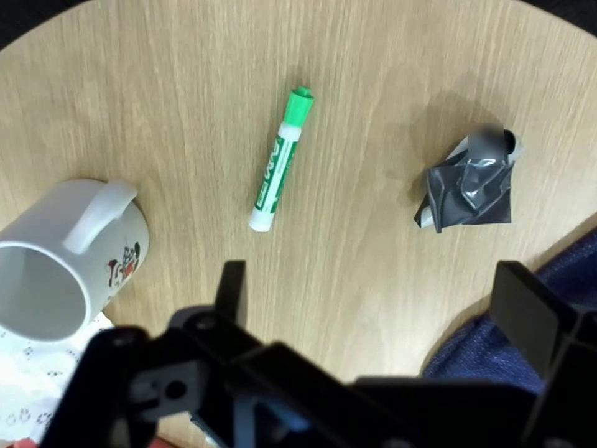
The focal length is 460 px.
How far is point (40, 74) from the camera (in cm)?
34.6
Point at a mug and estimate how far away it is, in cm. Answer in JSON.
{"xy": [52, 218], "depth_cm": 31.5}
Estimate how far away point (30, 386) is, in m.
0.49
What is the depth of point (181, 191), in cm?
38.2
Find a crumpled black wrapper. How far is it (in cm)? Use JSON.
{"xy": [471, 192], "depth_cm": 32.7}
